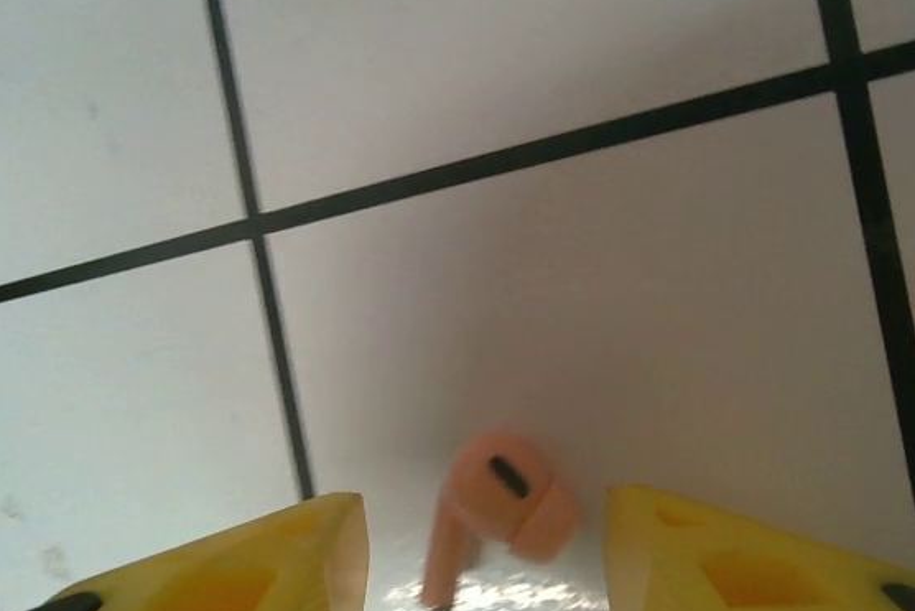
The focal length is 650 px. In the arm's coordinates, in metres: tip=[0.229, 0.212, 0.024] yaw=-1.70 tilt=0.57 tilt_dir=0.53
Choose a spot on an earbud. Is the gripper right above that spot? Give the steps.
Earbud: at (504, 493)
Where the gripper would land: (507, 500)
Error right in the image ~ -0.001 m
Error up in the image ~ 0.001 m
Image right, in the arm's axes = (cos(yaw), sin(yaw)) = (cos(-1.70), sin(-1.70)) = (-0.129, -0.992)
Image up, in the arm's axes = (-sin(yaw), cos(yaw)) = (0.992, -0.129)
Move = error right * image right + error up * image up = -0.001 * (-0.129, -0.992) + 0.001 * (0.992, -0.129) = (0.001, 0.001) m
New position = tip + move = (0.229, 0.212) + (0.001, 0.001) = (0.230, 0.213) m
Length of the move = sqrt(0.001**2 + 0.001**2) = 0.001 m
Lined up (within 0.02 m)? 0.001 < 0.02, so yes
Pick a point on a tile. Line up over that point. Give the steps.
Tile: at (423, 23)
Where the gripper would land: (507, 500)
Error right in the image ~ -0.014 m
Error up in the image ~ 0.078 m
Image right, in the arm's axes = (cos(yaw), sin(yaw)) = (cos(-1.70), sin(-1.70)) = (-0.129, -0.992)
Image up, in the arm's axes = (-sin(yaw), cos(yaw)) = (0.992, -0.129)
Move = error right * image right + error up * image up = -0.014 * (-0.129, -0.992) + 0.078 * (0.992, -0.129) = (0.079, 0.004) m
New position = tip + move = (0.229, 0.212) + (0.079, 0.004) = (0.308, 0.216) m
Length of the move = sqrt(0.079**2 + 0.004**2) = 0.079 m
Lined up to begin with (within 0.02 m)? 0.079 >= 0.02, so no
